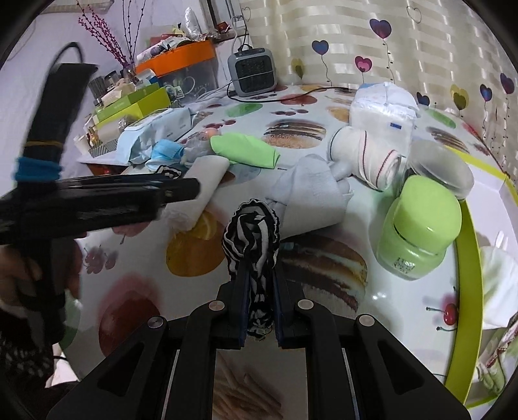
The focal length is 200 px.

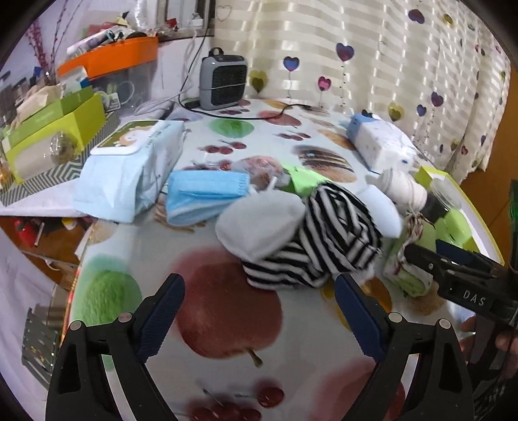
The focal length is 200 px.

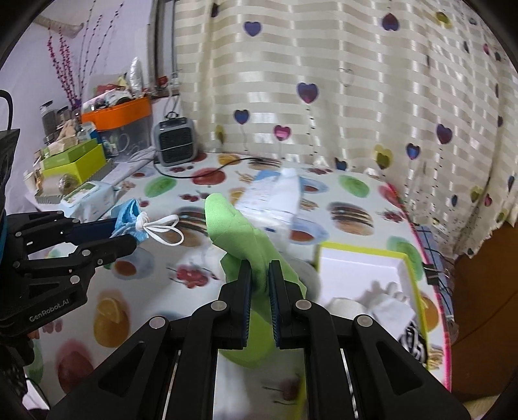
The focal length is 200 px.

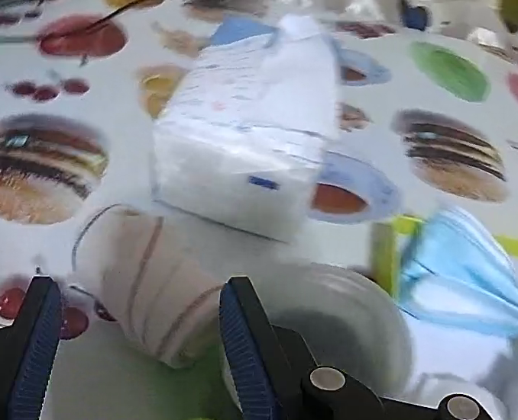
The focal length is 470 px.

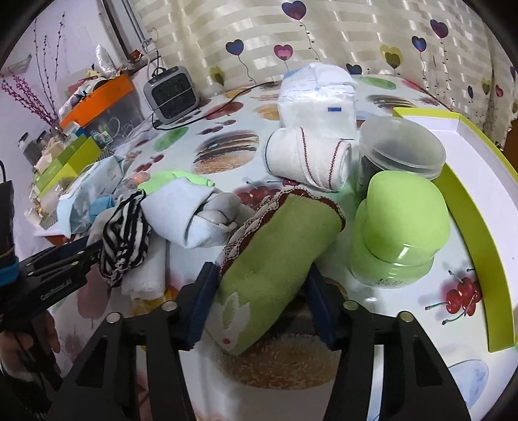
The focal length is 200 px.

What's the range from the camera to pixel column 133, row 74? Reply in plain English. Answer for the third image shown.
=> It's roughly 47.9 cm from the lens.
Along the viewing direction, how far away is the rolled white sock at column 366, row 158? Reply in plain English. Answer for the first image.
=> Around 15.6 cm.
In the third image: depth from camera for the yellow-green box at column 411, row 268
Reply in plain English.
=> I'd estimate 22.1 cm.
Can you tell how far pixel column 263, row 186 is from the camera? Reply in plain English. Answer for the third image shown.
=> It's 30.2 cm away.
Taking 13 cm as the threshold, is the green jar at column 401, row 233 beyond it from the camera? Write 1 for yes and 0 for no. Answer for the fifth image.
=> 0
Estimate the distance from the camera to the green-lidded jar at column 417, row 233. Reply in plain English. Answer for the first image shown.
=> I'd say 8.3 cm.
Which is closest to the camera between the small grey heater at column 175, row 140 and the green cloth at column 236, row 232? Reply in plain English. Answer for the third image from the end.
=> The green cloth is closest.
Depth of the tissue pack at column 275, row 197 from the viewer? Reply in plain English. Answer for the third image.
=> Roughly 27.2 cm.
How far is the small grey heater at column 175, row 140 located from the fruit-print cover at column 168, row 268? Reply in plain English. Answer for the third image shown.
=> It comes to 36.2 cm.
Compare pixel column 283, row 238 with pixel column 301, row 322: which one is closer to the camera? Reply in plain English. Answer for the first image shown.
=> It looks like pixel column 301, row 322 is nearer.
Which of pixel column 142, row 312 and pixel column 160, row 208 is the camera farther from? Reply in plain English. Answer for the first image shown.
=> Pixel column 142, row 312 is more distant.
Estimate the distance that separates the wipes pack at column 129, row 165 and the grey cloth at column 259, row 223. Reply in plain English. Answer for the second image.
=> 12.8 cm or so.
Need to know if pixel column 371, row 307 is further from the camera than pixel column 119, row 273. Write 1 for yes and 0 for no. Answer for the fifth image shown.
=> 0
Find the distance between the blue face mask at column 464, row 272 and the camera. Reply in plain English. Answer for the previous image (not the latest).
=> 21.9 cm, roughly.
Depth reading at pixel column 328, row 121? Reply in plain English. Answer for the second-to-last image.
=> About 22.3 cm from the camera.
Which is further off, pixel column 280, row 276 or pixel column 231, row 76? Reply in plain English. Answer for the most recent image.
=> Pixel column 231, row 76 is further.
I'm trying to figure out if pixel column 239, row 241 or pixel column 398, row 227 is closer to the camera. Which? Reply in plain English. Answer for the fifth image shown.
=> Going with pixel column 398, row 227.
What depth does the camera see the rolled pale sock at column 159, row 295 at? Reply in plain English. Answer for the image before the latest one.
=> The depth is 17.9 cm.
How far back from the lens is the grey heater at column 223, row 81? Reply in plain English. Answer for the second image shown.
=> I'd estimate 34.3 cm.
